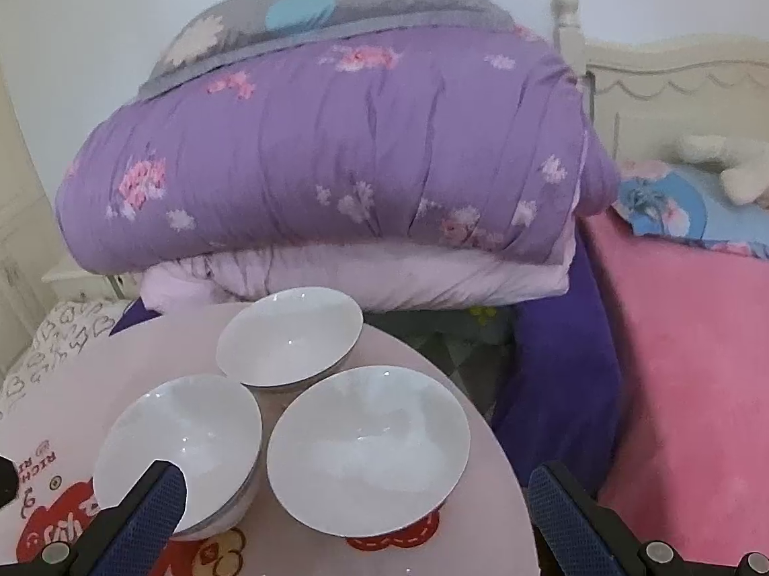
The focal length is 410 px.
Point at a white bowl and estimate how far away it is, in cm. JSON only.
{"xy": [368, 450], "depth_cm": 26.5}
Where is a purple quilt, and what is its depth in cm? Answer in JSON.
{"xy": [424, 135], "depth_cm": 44.8}
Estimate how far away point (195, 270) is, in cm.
69.9
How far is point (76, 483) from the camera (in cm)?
30.2
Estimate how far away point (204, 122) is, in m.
0.53
